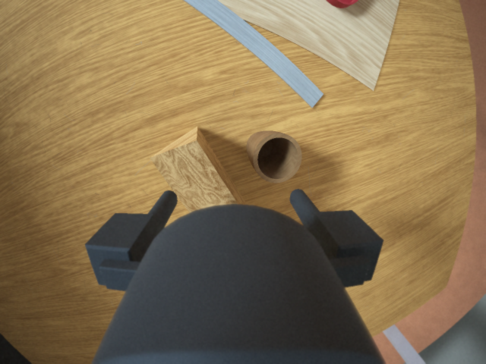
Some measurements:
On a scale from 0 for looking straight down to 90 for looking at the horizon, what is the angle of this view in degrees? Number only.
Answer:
21
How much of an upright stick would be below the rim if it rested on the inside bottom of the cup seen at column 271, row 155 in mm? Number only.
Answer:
65
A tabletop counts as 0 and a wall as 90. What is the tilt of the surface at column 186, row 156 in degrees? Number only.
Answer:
58
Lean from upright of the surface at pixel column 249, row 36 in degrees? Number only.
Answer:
90
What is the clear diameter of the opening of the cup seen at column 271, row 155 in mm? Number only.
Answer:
40
